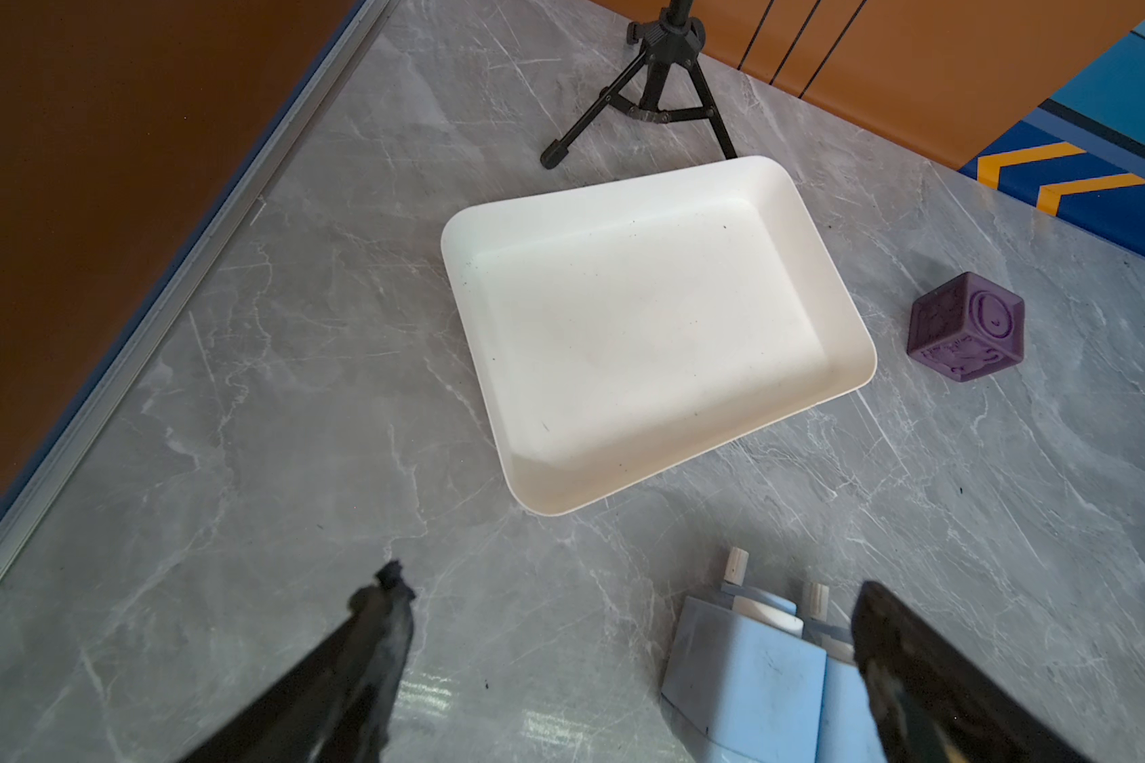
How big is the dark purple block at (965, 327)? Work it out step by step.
Real span: about 8.6 cm
Edge pixels: (964, 381), (967, 272)
Span in pixels = sqrt((967 - 964)^2 + (381 - 272)^2) = 109 px
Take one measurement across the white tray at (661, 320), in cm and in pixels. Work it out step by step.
Real span: about 19.2 cm
Edge pixels: (623, 180), (701, 452)
Span in pixels = sqrt((701 - 623)^2 + (452 - 180)^2) = 283 px
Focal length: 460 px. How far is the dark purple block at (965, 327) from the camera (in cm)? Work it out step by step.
Distance = focal length * real span / span in pixels = 460 * 8.6 / 109 = 36.3 cm
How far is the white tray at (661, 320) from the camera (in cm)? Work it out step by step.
Distance = focal length * real span / span in pixels = 460 * 19.2 / 283 = 31.2 cm
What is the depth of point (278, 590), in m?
0.240
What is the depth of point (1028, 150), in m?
0.487
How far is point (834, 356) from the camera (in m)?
0.361
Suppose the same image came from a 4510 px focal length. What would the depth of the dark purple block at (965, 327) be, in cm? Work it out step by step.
Distance = focal length * real span / span in pixels = 4510 * 8.6 / 109 = 355.8 cm
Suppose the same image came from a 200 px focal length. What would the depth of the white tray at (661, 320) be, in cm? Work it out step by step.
Distance = focal length * real span / span in pixels = 200 * 19.2 / 283 = 13.6 cm
